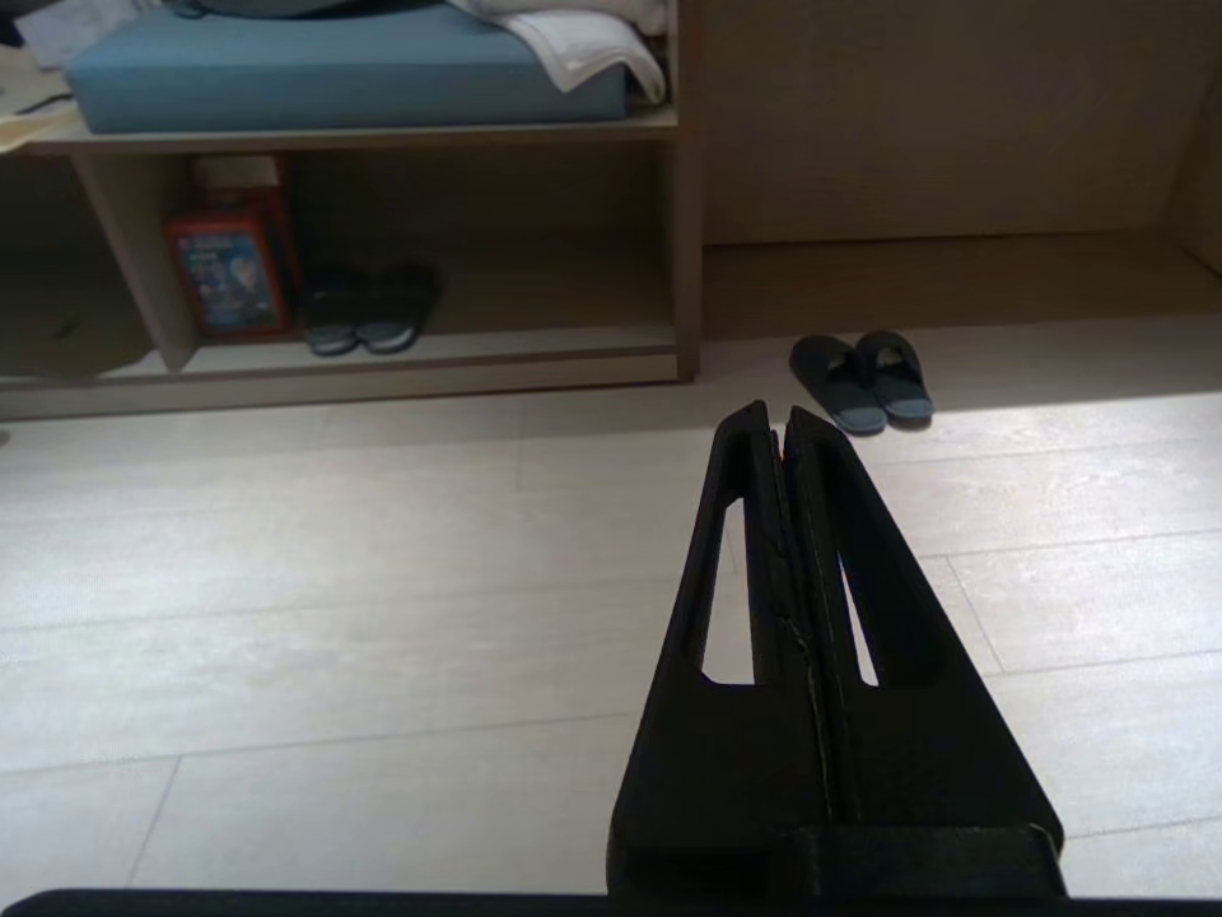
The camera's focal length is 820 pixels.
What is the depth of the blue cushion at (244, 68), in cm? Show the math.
Physical size ≈ 58.6 cm
Opposite edges: (66, 72), (538, 63)
Size in pixels = √((538 − 66)² + (72 − 63)²) = 472 px
Distance = focal length × physical size ÷ size in pixels = 820 × 58.6 ÷ 472 = 101.8 cm
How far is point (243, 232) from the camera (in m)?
1.253
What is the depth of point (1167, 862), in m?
0.774
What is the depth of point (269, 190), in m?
1.339
